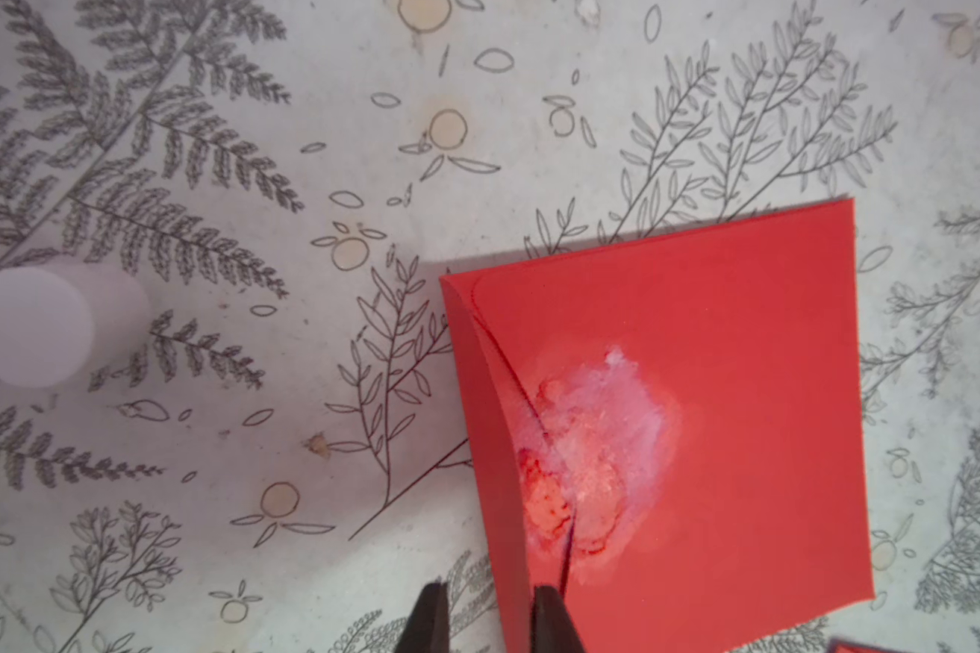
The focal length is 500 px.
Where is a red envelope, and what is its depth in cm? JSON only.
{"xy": [658, 366], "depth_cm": 12.0}
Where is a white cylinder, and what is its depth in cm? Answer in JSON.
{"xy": [56, 319], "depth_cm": 8.4}
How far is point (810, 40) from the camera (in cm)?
11.7
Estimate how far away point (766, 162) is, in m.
0.119
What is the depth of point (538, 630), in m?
0.079
